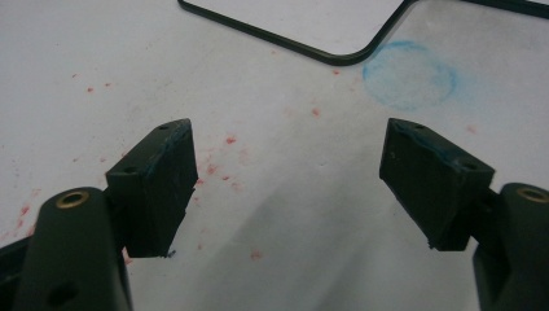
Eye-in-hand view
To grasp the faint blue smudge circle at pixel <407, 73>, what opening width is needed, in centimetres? approx. 4.3 centimetres
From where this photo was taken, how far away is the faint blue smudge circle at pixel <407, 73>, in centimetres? approx. 14.8 centimetres
